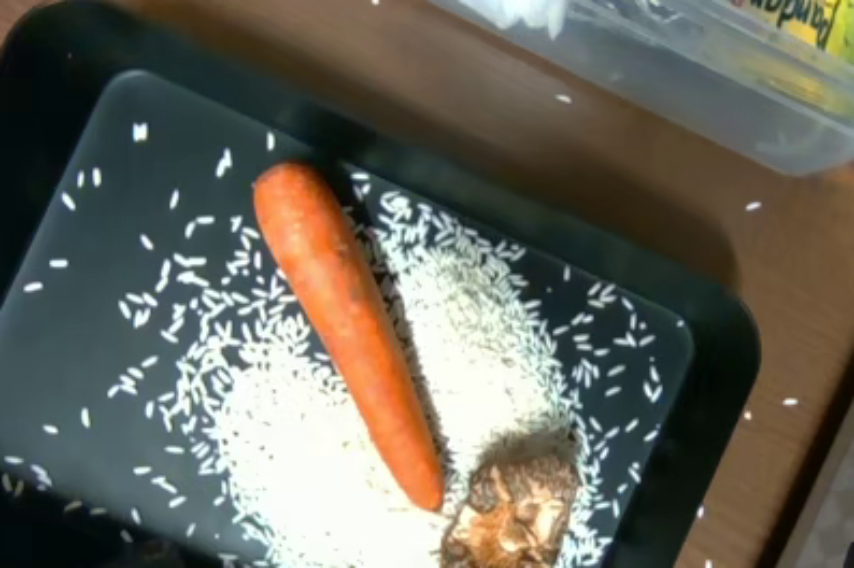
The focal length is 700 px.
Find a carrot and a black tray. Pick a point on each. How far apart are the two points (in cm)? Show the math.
Carrot: pixel (302, 218), depth ≈ 24.0 cm
Black tray: pixel (95, 72), depth ≈ 25.4 cm
Offset across the image ≈ 9.9 cm
Depth offset = 25.4 - 24.0 = 1.4 cm
Total distance = sqrt(offset across the image^2 + depth offset^2) = sqrt(9.9^2 + 1.4^2) = 10.0 cm
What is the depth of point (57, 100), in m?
0.248
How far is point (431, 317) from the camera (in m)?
0.271
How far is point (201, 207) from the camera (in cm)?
26.3
